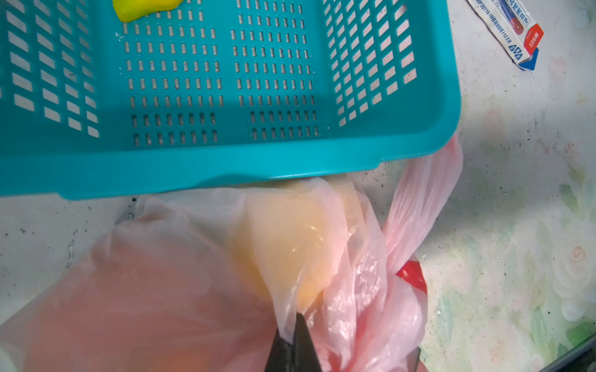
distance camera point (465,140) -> 26 centimeters.
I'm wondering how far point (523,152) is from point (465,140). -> 10 centimeters.
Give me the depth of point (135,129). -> 18 centimeters.
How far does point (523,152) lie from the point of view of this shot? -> 29 centimeters.
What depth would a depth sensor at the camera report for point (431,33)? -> 13 centimeters.
